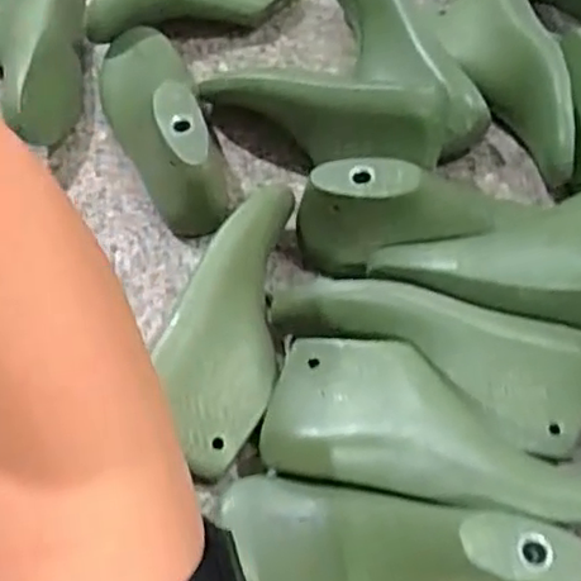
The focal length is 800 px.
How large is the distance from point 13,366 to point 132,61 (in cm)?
43.8

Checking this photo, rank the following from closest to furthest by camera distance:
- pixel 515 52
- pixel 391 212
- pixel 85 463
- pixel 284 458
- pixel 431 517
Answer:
1. pixel 85 463
2. pixel 431 517
3. pixel 284 458
4. pixel 391 212
5. pixel 515 52

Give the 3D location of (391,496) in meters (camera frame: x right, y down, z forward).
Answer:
(0.052, 0.106, 0.423)

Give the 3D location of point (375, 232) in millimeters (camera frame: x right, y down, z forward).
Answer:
(54, -37, 512)

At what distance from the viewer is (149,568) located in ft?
0.669

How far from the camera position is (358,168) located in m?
0.488

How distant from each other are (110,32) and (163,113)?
14.4 centimetres

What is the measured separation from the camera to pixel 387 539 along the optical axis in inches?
16.02

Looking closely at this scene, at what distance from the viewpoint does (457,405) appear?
0.437 metres

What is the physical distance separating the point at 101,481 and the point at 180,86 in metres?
0.363

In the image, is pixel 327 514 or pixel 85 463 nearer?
pixel 85 463

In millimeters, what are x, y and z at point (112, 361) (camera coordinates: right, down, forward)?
(-43, 17, 192)

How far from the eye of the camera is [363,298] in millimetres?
461

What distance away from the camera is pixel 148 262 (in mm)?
542

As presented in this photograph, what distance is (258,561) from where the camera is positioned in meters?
0.425

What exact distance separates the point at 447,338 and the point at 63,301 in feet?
1.005

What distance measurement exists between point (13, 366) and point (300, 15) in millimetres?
553

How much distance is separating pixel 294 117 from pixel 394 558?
290mm

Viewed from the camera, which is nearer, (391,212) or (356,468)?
(356,468)

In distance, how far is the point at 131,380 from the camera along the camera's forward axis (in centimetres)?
19.4

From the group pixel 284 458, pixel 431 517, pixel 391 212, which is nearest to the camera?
pixel 431 517

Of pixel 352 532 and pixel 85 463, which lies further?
pixel 352 532

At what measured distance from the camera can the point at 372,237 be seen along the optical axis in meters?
0.514
